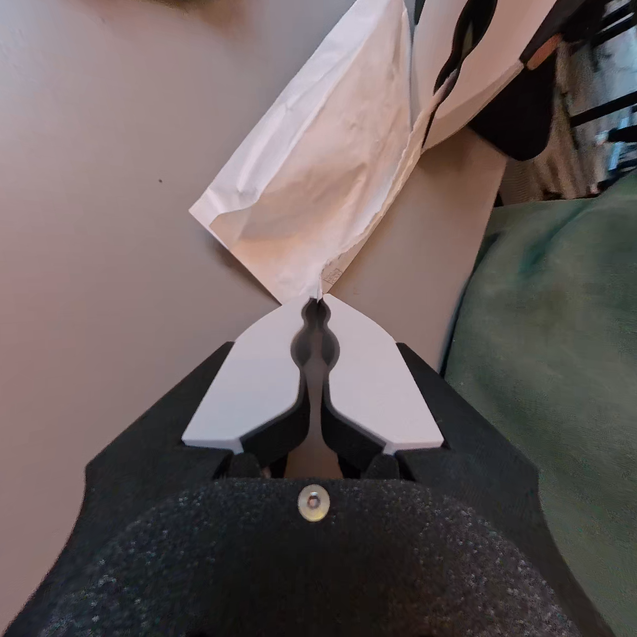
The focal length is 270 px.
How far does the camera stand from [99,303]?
96 millimetres

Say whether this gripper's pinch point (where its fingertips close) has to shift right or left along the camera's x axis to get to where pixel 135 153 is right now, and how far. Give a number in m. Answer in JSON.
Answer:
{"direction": "left", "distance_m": 0.067}

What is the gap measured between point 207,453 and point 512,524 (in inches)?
2.48

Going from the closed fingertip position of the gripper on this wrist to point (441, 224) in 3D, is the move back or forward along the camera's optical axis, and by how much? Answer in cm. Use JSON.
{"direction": "forward", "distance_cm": 6.9}

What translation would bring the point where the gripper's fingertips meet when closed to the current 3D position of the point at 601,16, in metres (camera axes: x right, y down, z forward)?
(0.172, -0.173, 0.018)

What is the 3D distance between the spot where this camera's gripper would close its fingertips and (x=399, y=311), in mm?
77

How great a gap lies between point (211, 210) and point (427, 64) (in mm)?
149

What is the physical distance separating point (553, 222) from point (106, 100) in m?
0.32

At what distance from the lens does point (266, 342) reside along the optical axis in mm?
94

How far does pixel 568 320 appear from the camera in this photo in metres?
0.18

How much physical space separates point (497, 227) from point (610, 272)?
0.10 m

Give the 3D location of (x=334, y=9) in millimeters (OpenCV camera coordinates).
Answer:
(8, -164, 141)

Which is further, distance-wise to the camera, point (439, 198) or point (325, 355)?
point (439, 198)

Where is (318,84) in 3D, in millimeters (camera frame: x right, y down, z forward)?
(0, -109, 124)

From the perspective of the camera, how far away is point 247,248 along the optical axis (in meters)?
0.12

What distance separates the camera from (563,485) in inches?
6.09

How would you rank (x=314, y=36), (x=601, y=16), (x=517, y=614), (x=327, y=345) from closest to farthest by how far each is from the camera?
(x=517, y=614)
(x=327, y=345)
(x=314, y=36)
(x=601, y=16)

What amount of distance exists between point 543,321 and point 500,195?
0.23m

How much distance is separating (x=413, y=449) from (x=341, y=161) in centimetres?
13.2

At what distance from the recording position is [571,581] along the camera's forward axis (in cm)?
4.3

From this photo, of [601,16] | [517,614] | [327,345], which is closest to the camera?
[517,614]

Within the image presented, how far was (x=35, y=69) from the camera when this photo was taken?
83mm

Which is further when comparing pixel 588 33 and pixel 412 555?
pixel 588 33

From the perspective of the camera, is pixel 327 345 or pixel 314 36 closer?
pixel 327 345

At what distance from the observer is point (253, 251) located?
12.2 cm

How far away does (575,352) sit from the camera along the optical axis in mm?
174

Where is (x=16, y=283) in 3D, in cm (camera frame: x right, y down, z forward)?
(-9.5, -1.1, 8.4)
